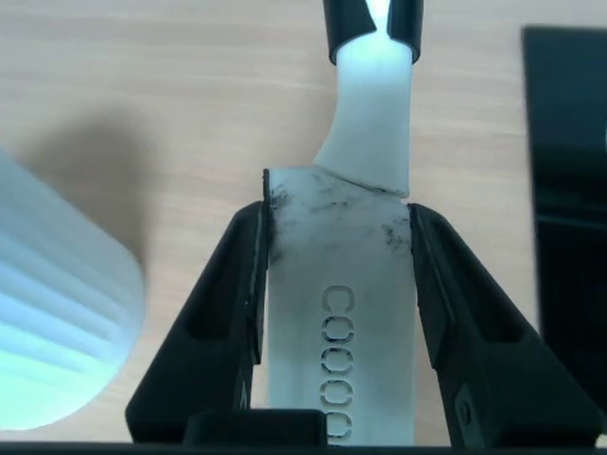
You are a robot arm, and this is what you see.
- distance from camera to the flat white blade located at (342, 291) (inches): 4.7
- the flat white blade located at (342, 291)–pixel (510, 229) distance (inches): 12.9
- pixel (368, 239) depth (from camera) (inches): 4.8
